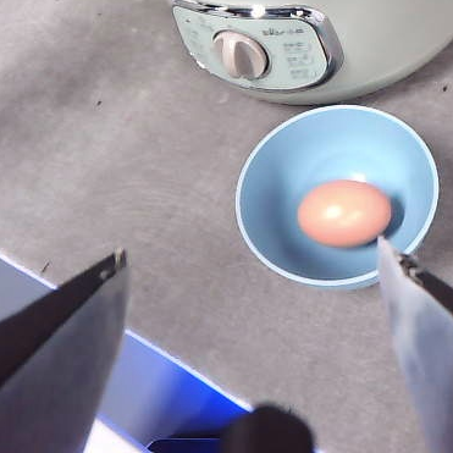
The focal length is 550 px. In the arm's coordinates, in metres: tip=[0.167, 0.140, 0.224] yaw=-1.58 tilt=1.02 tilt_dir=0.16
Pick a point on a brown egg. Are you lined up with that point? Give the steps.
Brown egg: pixel (346, 213)
Where the gripper would land if lowered straight down: (356, 428)
Gap right in the image ≈ 0.009 m
Gap up in the image ≈ 0.111 m
Image right, in the arm's axes = (cos(yaw), sin(yaw)) = (cos(-1.58), sin(-1.58)) = (-0.009, -1.000)
Image up, in the arm's axes = (-sin(yaw), cos(yaw)) = (1.000, -0.009)
Move = gap right · image right + gap up · image up = 0.009 · (-0.009, -1.000) + 0.111 · (1.000, -0.009) = (0.111, -0.010) m
New position = tip + move = (0.167, 0.140) + (0.111, -0.010) = (0.278, 0.130) m
Length of the move = √(0.111² + (-0.010)²) = 0.111 m
Lined up (within 0.02 m)? 0.111 ≥ 0.02, so no
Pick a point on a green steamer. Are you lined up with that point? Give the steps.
Green steamer: pixel (396, 27)
Where the gripper would land if lowered straight down: (356, 428)
Gap right in the image ≈ 0.054 m
Gap up in the image ≈ 0.216 m
Image right, in the arm's axes = (cos(yaw), sin(yaw)) = (cos(-1.58), sin(-1.58)) = (-0.009, -1.000)
Image up, in the arm's axes = (-sin(yaw), cos(yaw)) = (1.000, -0.009)
Move = gap right · image right + gap up · image up = 0.054 · (-0.009, -1.000) + 0.216 · (1.000, -0.009) = (0.216, -0.056) m
New position = tip + move = (0.167, 0.140) + (0.216, -0.056) = (0.383, 0.084) m
Length of the move = √(0.216² + (-0.056)²) = 0.223 m
Lined up (within 0.02 m)? 0.223 ≥ 0.02, so no
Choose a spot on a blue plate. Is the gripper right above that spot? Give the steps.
Blue plate: pixel (274, 221)
Where the gripper would land if lowered straight down: (356, 428)
Gap right in the image ≈ -0.039 m
Gap up in the image ≈ 0.119 m
Image right, in the arm's axes = (cos(yaw), sin(yaw)) = (cos(-1.58), sin(-1.58)) = (-0.009, -1.000)
Image up, in the arm's axes = (-sin(yaw), cos(yaw)) = (1.000, -0.009)
Move = gap right · image right + gap up · image up = -0.039 · (-0.009, -1.000) + 0.119 · (1.000, -0.009) = (0.119, 0.038) m
New position = tip + move = (0.167, 0.140) + (0.119, 0.038) = (0.286, 0.178) m
Length of the move = √(0.119² + 0.038²) = 0.125 m
Lined up (within 0.02 m)? 0.125 ≥ 0.02, so no
